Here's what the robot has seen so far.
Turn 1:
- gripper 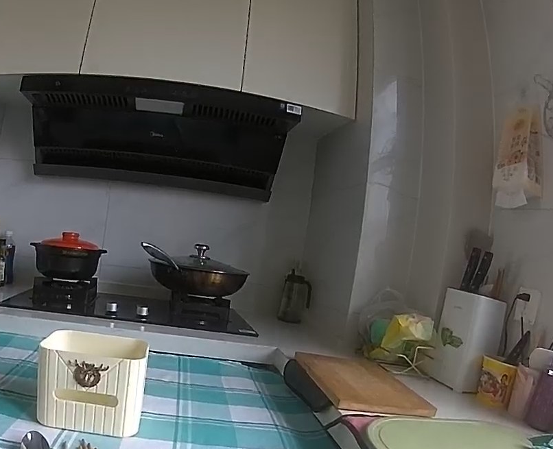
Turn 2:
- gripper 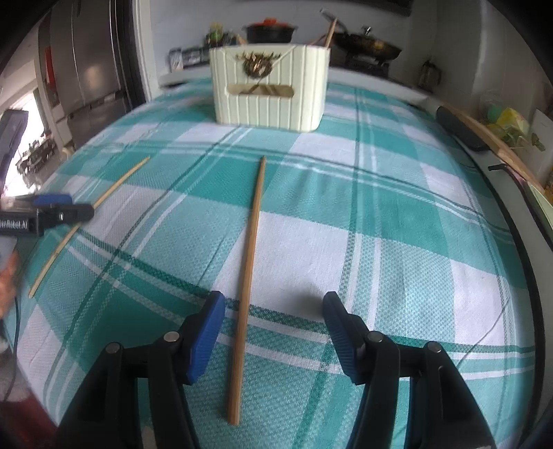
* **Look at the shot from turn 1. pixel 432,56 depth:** 131 centimetres
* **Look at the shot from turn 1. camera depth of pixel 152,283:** 154 centimetres
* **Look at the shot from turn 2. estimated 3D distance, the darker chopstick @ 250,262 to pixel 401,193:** 17 centimetres
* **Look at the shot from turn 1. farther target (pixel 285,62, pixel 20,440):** pixel 285,62
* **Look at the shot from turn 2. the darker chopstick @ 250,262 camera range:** 14 centimetres
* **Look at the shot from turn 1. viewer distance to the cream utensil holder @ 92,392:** 51 centimetres
